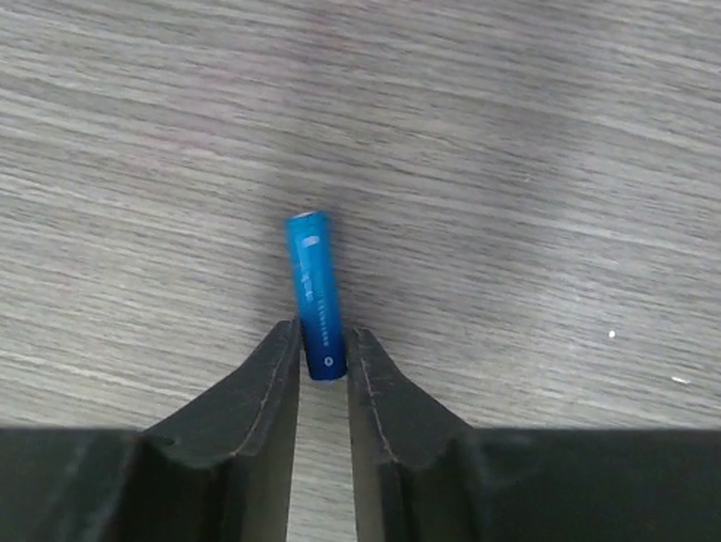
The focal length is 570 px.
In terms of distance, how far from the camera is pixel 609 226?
0.470ft

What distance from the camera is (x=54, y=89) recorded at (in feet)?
0.47

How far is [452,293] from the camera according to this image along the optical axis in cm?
14.8

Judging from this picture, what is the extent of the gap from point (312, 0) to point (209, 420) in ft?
0.34

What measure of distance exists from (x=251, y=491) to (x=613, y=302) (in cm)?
11.2

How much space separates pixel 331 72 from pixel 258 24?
2.1 cm

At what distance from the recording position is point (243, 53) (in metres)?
0.14

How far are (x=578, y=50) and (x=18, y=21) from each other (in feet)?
0.46

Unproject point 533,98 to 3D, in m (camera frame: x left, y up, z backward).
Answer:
(-0.042, 0.042, -0.139)

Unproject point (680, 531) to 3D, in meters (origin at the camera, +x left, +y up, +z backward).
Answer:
(-0.018, -0.015, -0.033)

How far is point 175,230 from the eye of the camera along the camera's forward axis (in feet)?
0.48

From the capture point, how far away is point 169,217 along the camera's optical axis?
14.7 centimetres

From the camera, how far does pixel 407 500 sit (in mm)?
49

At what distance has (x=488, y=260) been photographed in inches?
5.74

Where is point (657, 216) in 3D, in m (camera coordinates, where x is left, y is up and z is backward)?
(-0.073, 0.013, -0.142)

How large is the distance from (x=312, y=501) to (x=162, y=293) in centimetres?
7.1

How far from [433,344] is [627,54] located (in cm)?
8.4

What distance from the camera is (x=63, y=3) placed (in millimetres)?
139
